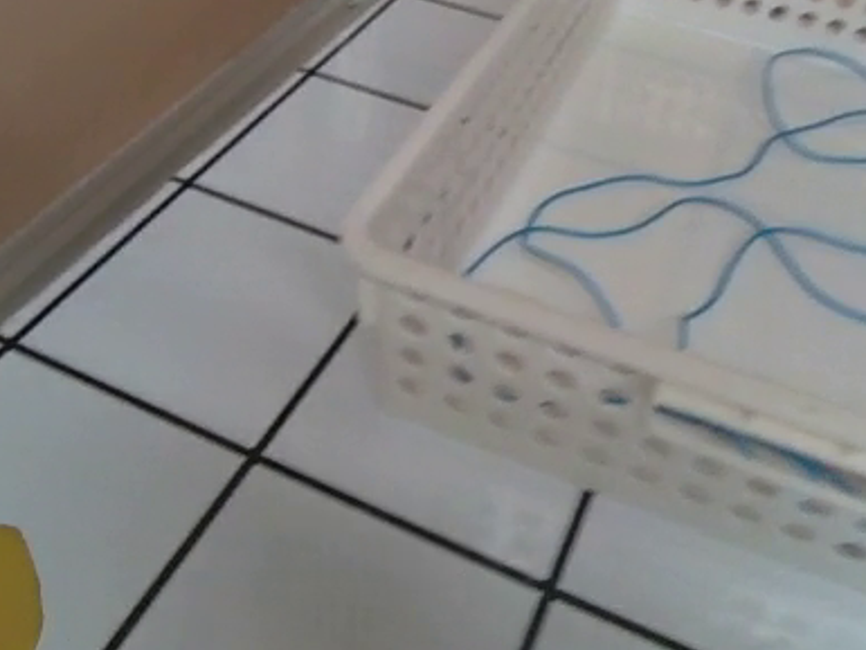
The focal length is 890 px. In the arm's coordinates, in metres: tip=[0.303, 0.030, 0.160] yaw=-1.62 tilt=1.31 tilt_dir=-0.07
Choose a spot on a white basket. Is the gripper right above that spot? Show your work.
White basket: pixel (624, 64)
Spot straight below the gripper: below the image
Gap right in the image ≈ 0.094 m
Gap up in the image ≈ 0.366 m
Image right, in the arm's axes = (cos(yaw), sin(yaw)) = (cos(-1.62), sin(-1.62)) = (-0.049, -0.999)
Image up, in the arm's axes = (-sin(yaw), cos(yaw)) = (0.999, -0.049)
Move = gap right × image right + gap up × image up = 0.094 × (-0.049, -0.999) + 0.366 × (0.999, -0.049) = (0.361, -0.112) m
Target = tip + move = (0.303, 0.030) + (0.361, -0.112) = (0.664, -0.082) m
Distance to move = √(0.361² + (-0.112)²) = 0.378 m
Lined up (within 0.02 m)? 0.378 ≥ 0.02, so no
